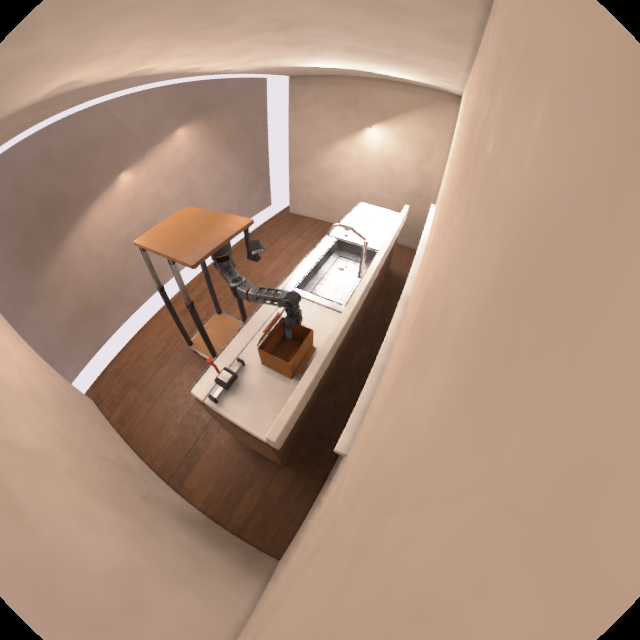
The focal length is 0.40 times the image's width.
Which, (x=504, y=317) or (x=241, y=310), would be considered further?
(x=241, y=310)

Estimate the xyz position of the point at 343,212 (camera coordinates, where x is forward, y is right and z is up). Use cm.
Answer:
(424.8, 41.8, 191.1)

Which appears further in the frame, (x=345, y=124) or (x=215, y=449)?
(x=345, y=124)

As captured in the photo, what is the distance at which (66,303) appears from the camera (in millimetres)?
1858

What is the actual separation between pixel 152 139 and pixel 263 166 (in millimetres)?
2444

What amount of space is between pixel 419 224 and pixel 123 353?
468.2cm

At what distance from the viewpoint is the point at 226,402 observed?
1356mm

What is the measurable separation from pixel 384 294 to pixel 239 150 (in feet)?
10.839

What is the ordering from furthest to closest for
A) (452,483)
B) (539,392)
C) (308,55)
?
(308,55) > (452,483) > (539,392)

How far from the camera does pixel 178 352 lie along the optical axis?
257.4 cm

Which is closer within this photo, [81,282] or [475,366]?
[475,366]

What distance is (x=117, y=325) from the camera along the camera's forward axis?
8.803 feet

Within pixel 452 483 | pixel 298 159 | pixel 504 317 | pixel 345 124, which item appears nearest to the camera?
pixel 452 483

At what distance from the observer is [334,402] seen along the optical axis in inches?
91.45

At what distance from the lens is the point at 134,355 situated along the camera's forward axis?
8.169 feet

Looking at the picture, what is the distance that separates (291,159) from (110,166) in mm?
3019

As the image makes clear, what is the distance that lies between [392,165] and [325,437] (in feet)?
12.200

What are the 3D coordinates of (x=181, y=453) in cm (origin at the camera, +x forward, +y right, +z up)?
(187.3, -126.7, -122.2)

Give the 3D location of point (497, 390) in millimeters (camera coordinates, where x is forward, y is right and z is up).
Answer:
(93, 80, -32)

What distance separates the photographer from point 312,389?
1.414 m

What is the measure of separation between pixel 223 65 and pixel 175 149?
146.7cm

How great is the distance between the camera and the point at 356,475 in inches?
15.99

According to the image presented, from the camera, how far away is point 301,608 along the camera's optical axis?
0.486 feet
